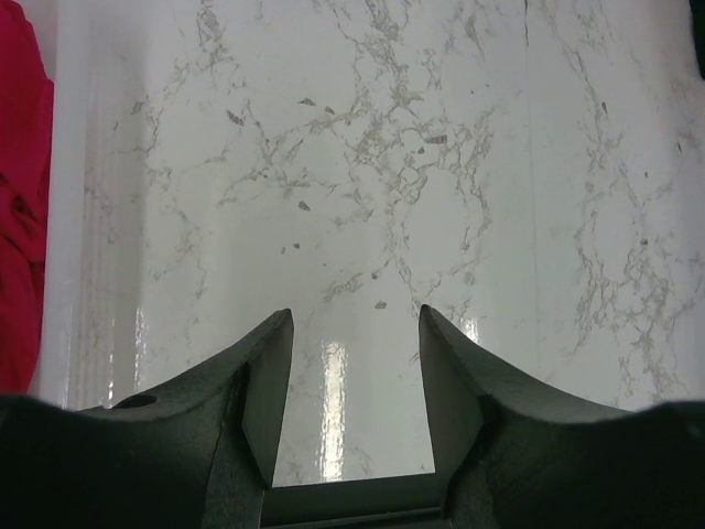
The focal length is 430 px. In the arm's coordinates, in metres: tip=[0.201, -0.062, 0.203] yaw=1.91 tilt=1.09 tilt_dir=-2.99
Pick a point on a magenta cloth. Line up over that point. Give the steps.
Magenta cloth: at (25, 85)
Spot straight below the gripper: (269, 334)
Error right in the picture: about -0.155 m
Error up in the picture: about 0.138 m
Picture right, in the arm's axes = (cos(yaw), sin(yaw)) = (cos(1.91), sin(1.91)) = (-0.333, 0.943)
Picture up, in the arm's axes = (-sin(yaw), cos(yaw)) = (-0.943, -0.333)
Move = error right * picture right + error up * picture up = -0.155 * (-0.333, 0.943) + 0.138 * (-0.943, -0.333) = (-0.079, -0.192) m
Goal = tip + move = (0.201, -0.062) + (-0.079, -0.192) = (0.122, -0.254) m
Distance to move = sqrt((-0.079)^2 + (-0.192)^2) = 0.208 m
Lined up before moving (within 0.02 m)? 0.208 >= 0.02, so no
